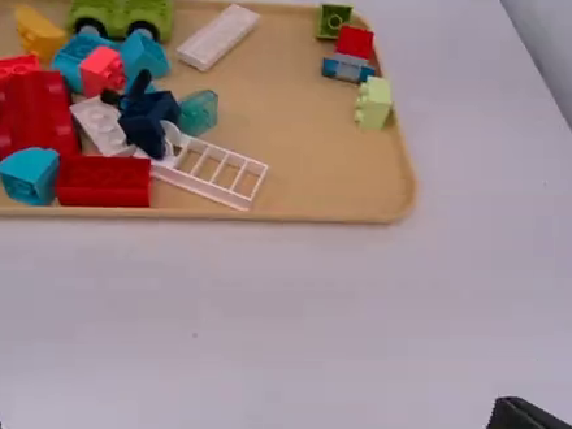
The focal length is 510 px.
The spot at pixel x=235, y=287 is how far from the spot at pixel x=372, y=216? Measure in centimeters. They're about 11.8 cm apart.
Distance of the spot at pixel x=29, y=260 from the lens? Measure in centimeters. 33.2 cm, roughly.
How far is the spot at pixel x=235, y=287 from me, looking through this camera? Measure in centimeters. It's 34.5 cm away.
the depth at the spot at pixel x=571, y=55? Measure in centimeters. Maybe 54.3 cm.
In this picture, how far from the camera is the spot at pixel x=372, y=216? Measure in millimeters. 390 mm, roughly.
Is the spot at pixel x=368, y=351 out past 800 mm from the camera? Nope
